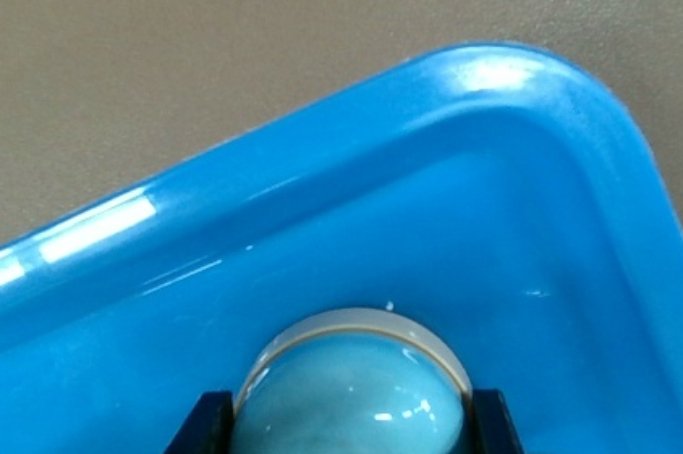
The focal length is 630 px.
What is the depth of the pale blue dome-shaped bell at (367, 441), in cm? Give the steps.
Actual size ≈ 5.3 cm
Edges: (232, 441), (468, 441)
Size in pixels = 468 − 232 = 236 px
Depth = focal length × actual size / size in pixels = 630 × 5.3 / 236 = 14.1 cm
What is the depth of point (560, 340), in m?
0.164
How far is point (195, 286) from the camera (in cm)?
16.7
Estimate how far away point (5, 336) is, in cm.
16.2
